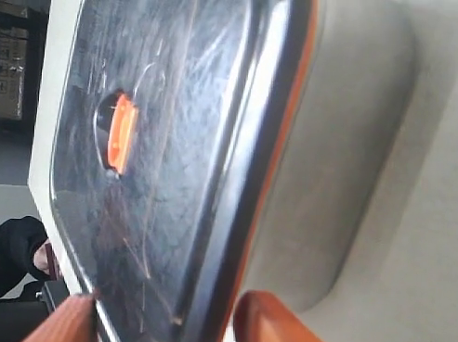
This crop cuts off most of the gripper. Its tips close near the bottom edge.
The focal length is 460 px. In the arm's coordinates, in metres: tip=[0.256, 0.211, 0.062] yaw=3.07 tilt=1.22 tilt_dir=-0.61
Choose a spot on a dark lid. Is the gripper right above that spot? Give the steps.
Dark lid: pixel (153, 195)
Going straight down, the gripper lands at: (191, 323)
Gap right in the picture ≈ -0.023 m
Gap up in the picture ≈ 0.038 m
Picture right, in the arm's axes = (cos(yaw), sin(yaw)) = (cos(3.07), sin(3.07)) = (-0.997, 0.072)
Picture up, in the arm's axes = (-sin(yaw), cos(yaw)) = (-0.072, -0.997)
Move = gap right × picture right + gap up × picture up = -0.023 × (-0.997, 0.072) + 0.038 × (-0.072, -0.997) = (0.020, -0.040) m
Goal = tip + move = (0.256, 0.211) + (0.020, -0.040) = (0.276, 0.171) m
Length of the move = √(0.020² + (-0.040)²) = 0.045 m
Lined up (within 0.02 m)? 0.045 ≥ 0.02, so no
